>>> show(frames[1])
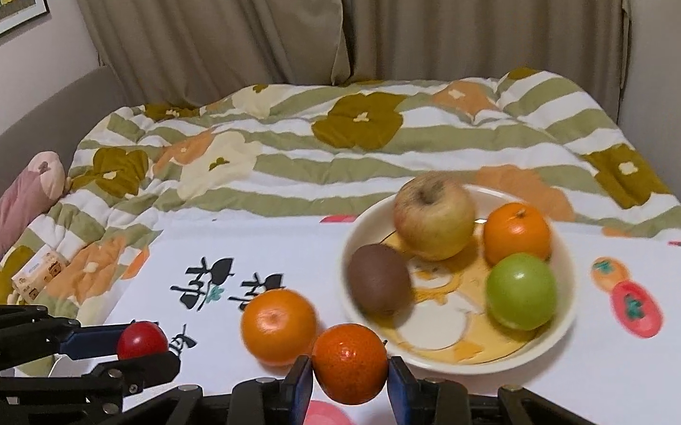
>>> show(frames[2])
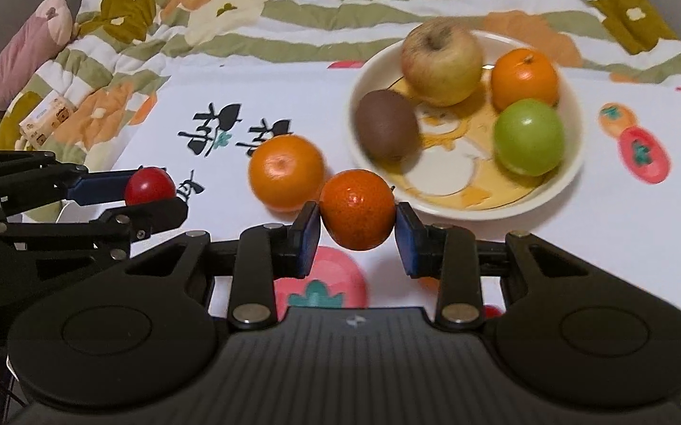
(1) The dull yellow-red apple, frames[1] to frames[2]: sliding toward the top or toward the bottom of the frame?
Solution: toward the top
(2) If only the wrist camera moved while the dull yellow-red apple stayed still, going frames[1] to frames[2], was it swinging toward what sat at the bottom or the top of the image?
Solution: the bottom
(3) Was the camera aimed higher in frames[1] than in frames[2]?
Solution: yes
